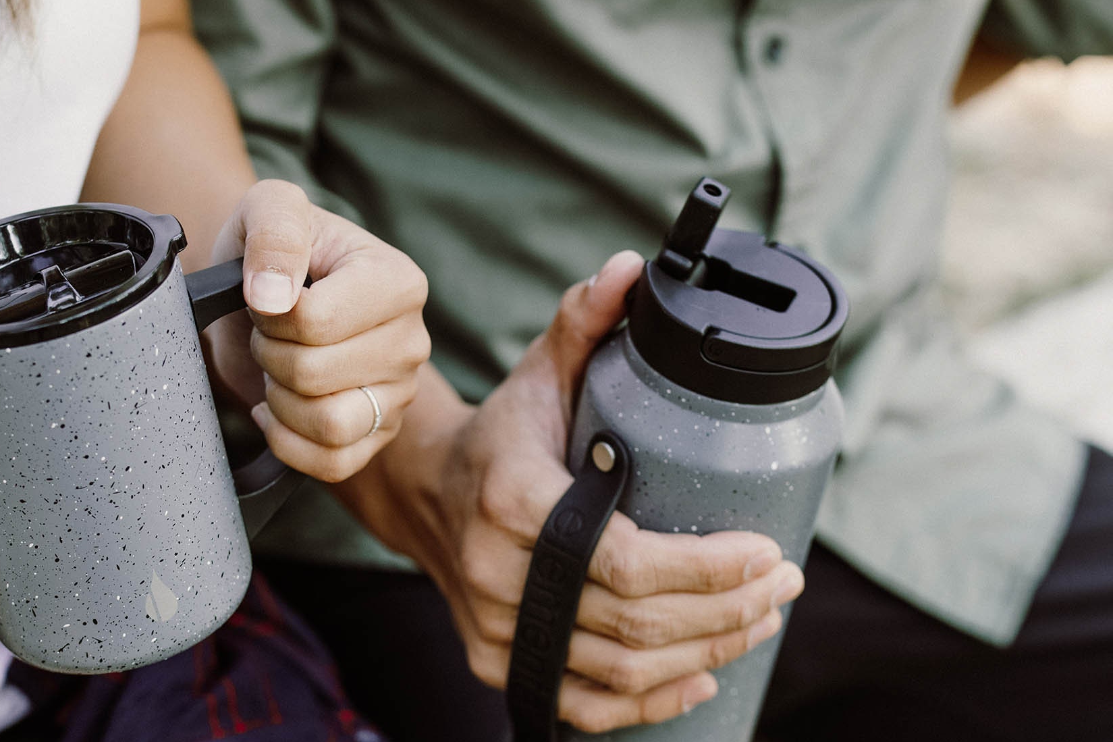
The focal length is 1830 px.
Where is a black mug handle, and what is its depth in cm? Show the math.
Location: (261, 468)
Edge pixels: (212, 268), (266, 522)
Size in pixels = sqrt((266 - 212)^2 + (522 - 268)^2) = 260 px
Physical size: about 8.8 cm
Depth = focal length * physical size / size in pixels = 1830 * 8.8 / 260 = 61.9 cm
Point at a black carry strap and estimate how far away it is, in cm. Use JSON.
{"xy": [557, 603], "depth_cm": 64.4}
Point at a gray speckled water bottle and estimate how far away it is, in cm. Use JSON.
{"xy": [675, 469], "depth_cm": 62.0}
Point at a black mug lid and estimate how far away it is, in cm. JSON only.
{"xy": [38, 275], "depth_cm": 55.1}
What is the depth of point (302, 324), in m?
0.59
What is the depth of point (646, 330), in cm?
61.0
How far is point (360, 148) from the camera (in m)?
0.88
